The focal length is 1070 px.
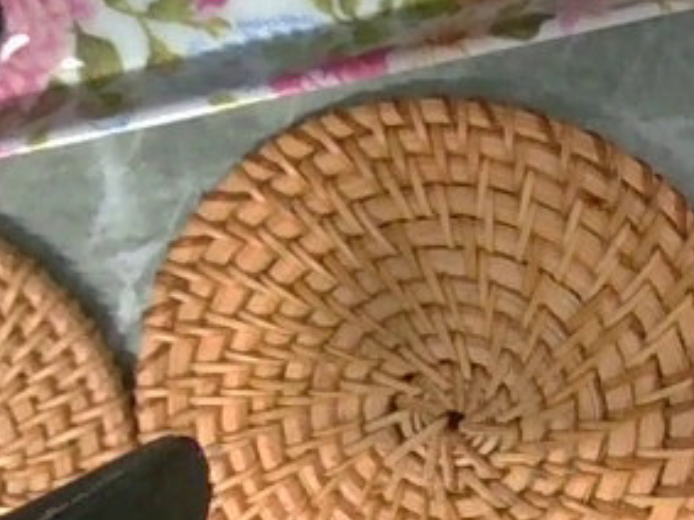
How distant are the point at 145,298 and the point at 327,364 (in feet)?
0.117

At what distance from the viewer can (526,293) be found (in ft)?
0.566

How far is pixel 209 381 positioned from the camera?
0.188m

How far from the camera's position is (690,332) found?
16.6 cm

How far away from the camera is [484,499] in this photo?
0.178 meters

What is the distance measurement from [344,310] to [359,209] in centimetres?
1.7

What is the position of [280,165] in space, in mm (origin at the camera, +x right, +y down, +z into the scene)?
(-10, -15, 179)

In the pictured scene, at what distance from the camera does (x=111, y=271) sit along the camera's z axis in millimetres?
197

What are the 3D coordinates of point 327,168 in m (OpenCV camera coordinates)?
(-0.002, -0.015, 0.178)

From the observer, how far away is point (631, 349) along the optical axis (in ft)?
0.554

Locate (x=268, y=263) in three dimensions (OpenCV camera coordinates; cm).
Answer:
(-1.2, 0.1, 18.4)

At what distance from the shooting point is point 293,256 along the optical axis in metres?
0.181

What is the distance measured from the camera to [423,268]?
0.176 m

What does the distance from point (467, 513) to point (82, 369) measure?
0.071 meters

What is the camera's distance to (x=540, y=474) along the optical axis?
0.175m
